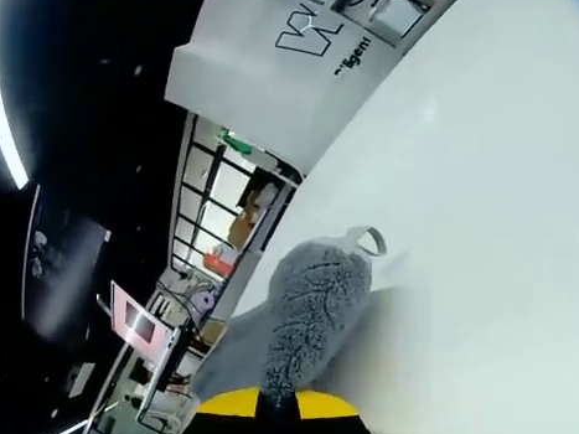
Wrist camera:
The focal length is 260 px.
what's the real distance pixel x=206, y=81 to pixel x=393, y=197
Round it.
They're about 2.8 metres apart.

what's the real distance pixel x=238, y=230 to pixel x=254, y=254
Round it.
Around 0.9 metres.

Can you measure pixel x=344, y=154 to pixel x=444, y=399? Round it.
About 0.6 metres, straight-line.

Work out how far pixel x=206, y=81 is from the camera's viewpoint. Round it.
That's 2.4 metres.

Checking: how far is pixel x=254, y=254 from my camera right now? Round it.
I'd say 2.2 metres.

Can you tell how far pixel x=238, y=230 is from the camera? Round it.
It's 3.0 metres away.

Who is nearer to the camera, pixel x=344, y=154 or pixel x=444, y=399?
Pixel x=444, y=399 is closest.

